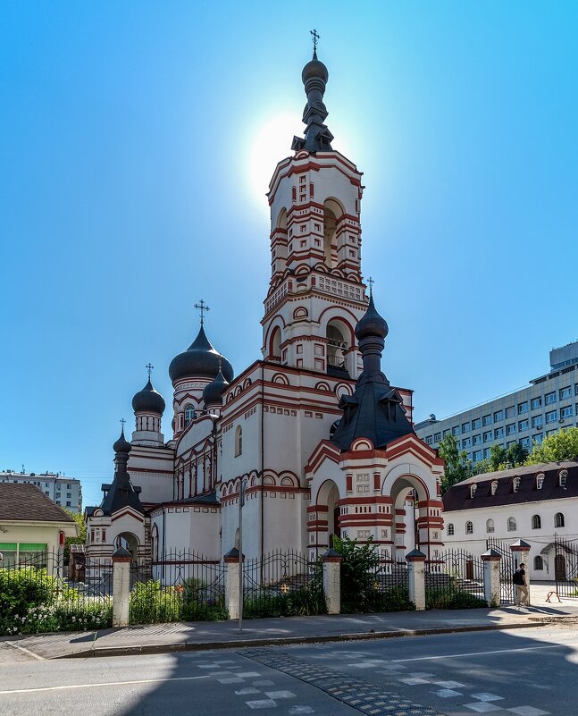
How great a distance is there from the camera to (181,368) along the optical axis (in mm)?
51688

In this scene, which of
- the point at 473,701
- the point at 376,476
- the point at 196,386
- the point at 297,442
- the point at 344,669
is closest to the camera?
the point at 473,701

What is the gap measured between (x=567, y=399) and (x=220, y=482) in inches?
2028

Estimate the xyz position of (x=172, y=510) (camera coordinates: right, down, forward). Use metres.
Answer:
(-6.10, 8.02, 34.75)

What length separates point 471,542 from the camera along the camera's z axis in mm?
46875

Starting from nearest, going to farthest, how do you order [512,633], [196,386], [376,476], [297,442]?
[512,633] → [376,476] → [297,442] → [196,386]

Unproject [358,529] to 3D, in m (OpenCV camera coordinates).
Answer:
(2.56, 6.29, 24.28)

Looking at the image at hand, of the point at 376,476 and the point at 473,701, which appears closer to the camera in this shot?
the point at 473,701

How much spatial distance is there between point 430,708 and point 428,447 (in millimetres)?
18519

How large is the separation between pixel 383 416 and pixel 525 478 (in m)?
21.1

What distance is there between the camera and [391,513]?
81.8ft

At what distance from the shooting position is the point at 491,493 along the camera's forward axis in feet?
151

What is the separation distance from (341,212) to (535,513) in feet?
75.4

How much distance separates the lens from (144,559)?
42.8 m

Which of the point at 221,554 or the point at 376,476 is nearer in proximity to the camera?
the point at 376,476

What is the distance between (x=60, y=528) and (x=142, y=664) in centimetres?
1534

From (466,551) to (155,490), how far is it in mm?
23081

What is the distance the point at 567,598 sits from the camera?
24.1 meters

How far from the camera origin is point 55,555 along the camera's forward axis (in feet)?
80.1

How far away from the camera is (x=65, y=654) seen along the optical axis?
1192cm

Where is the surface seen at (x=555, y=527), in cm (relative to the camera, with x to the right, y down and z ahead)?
(1623, 1035, 4034)

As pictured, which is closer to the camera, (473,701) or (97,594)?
(473,701)

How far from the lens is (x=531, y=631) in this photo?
15289 mm
